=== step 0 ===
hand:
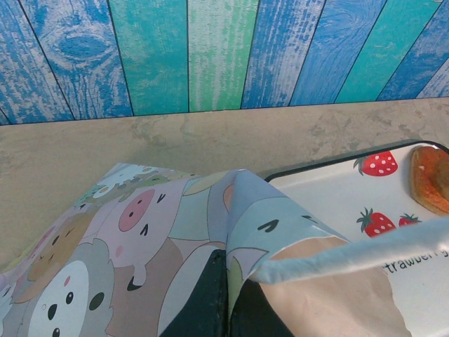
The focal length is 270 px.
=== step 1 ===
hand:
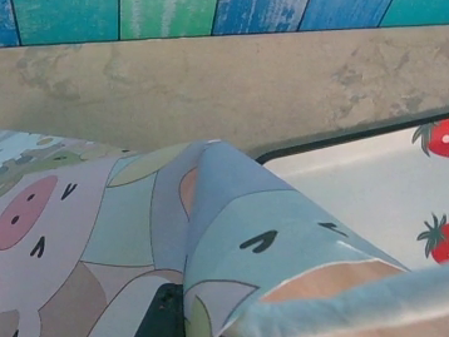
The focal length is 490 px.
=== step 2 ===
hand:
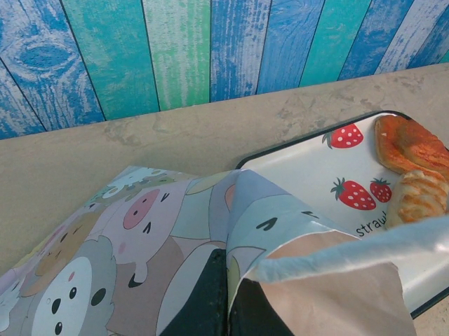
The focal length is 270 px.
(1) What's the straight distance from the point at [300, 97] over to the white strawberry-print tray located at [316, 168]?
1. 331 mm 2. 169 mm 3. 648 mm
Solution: 2
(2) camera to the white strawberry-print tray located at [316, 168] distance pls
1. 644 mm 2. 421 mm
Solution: 2
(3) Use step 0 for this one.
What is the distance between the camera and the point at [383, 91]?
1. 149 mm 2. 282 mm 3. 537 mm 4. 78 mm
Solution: 3
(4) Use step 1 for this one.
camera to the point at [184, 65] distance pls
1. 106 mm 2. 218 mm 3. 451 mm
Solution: 3
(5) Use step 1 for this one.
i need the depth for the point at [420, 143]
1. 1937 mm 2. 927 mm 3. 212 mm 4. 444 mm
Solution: 4
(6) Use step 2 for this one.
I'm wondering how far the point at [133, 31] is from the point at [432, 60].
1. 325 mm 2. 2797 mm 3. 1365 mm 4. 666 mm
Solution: 4
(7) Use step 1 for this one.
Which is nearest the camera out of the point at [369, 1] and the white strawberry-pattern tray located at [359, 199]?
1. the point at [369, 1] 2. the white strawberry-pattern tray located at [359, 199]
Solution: 2
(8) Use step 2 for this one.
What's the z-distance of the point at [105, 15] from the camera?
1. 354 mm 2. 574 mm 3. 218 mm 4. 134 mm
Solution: 1
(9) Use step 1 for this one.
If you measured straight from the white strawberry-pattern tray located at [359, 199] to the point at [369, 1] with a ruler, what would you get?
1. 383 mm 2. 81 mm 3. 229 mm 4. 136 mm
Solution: 3
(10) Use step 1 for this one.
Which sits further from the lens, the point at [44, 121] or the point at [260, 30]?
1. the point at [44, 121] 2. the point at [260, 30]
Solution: 2
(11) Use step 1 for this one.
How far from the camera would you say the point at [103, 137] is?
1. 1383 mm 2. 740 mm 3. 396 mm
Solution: 3
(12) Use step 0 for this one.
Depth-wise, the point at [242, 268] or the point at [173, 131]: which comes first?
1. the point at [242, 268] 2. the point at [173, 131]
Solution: 1
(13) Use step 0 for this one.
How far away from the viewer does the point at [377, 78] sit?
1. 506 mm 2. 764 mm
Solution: 1
